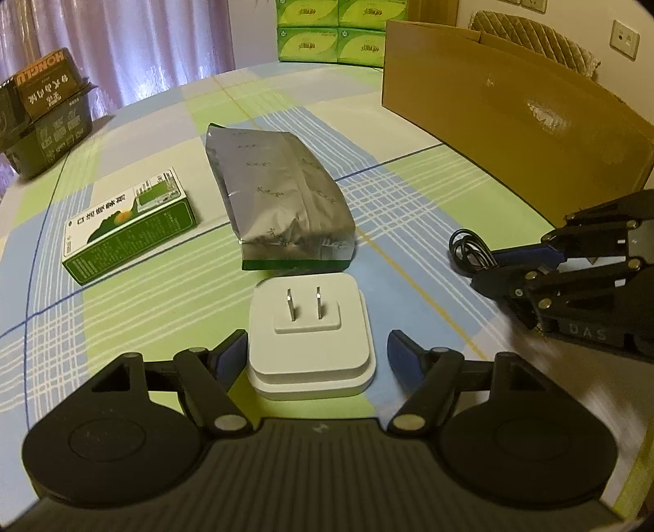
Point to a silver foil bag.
column 282, row 196

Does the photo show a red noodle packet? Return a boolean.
false

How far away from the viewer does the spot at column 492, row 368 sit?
3.1 inches

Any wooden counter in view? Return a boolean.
false

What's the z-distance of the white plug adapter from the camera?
5.3 inches

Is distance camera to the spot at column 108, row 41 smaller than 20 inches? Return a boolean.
false

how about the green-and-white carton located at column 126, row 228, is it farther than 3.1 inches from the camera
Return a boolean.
true

